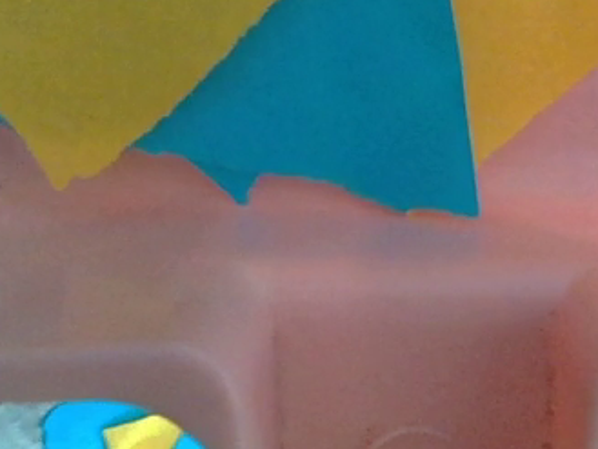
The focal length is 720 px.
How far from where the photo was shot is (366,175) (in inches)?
2.76

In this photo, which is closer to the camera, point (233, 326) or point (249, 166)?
point (233, 326)

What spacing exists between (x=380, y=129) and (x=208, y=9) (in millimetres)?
20

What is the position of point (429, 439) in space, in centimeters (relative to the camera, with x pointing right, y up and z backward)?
(1.1, -1.7, -5.7)

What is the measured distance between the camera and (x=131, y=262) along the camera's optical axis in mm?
61

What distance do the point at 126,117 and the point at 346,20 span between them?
2.4 centimetres

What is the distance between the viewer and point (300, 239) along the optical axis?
0.205 ft

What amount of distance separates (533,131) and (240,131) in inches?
1.17

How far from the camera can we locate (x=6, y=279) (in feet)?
0.194

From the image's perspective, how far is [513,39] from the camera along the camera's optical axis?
69mm

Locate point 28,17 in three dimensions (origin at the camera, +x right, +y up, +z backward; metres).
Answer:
(-0.026, 0.020, -0.074)

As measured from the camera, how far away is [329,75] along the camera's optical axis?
0.070 meters

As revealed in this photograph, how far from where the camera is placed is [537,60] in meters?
0.069

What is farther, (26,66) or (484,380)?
(26,66)

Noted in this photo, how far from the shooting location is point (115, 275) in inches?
2.31

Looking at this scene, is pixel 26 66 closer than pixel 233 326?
No

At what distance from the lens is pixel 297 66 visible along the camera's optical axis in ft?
0.233

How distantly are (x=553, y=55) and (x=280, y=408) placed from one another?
0.043m

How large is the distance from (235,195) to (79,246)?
15mm

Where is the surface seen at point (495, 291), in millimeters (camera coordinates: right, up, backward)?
(15, -5, -53)

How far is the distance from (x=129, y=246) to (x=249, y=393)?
1.9 centimetres
